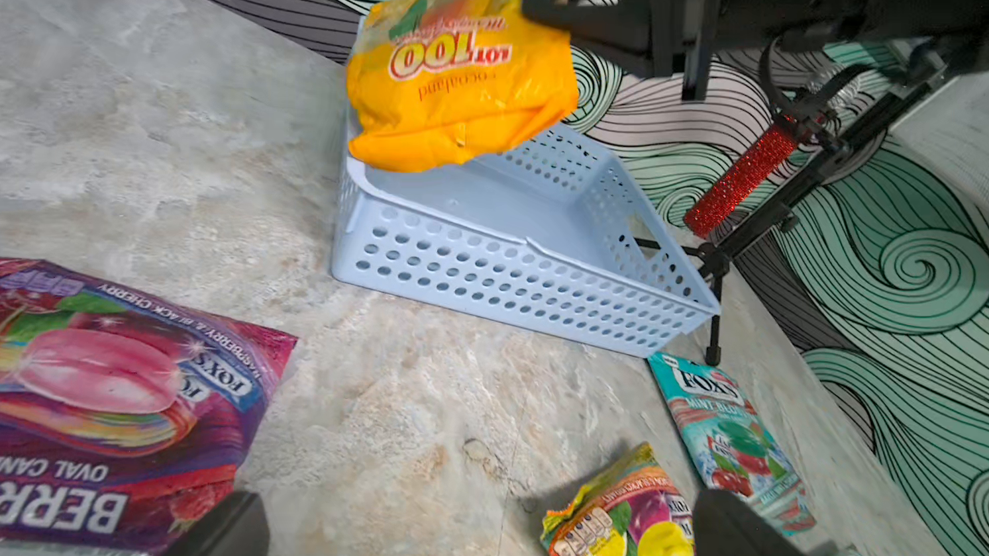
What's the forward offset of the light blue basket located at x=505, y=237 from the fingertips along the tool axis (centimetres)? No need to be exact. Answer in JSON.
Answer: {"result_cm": 21}
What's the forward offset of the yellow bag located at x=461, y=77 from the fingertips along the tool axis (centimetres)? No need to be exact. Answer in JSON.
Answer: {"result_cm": 21}
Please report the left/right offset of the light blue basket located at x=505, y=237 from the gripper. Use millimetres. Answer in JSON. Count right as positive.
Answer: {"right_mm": 19}
